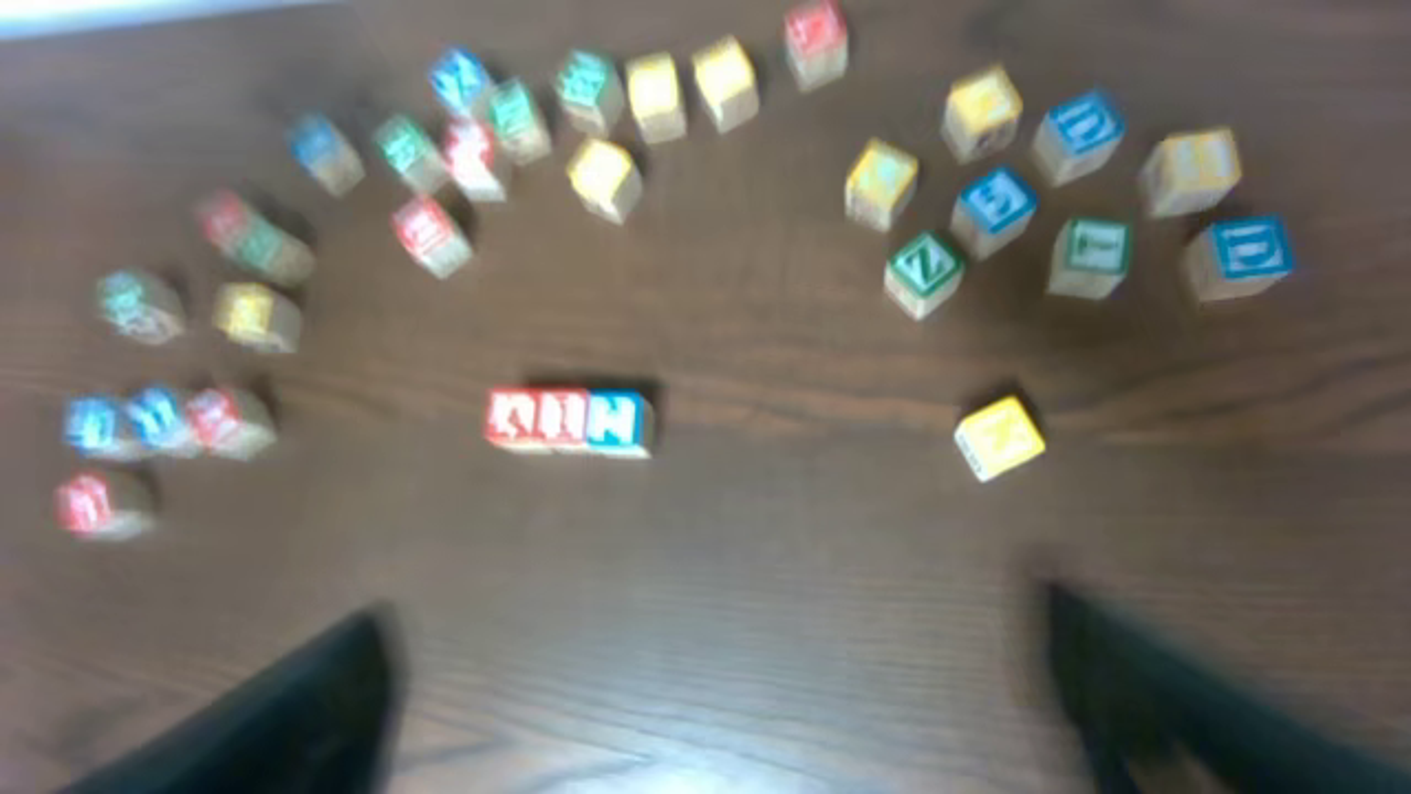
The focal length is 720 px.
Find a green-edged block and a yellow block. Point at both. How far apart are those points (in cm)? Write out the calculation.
Green-edged block: at (929, 263), depth ≈ 38.0 cm
Yellow block: at (997, 433), depth ≈ 35.3 cm
Gap in the image plane ≈ 9.2 cm
Depth gap = 38.0 − 35.3 = 2.7 cm
Straight-line distance = √(gap in the image plane² + depth gap²) = √(9.2² + 2.7²) = 9.6 cm
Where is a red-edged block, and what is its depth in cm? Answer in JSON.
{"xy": [816, 31], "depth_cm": 42.9}
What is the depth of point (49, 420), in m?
0.52
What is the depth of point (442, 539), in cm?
43.4
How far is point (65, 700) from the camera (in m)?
0.46
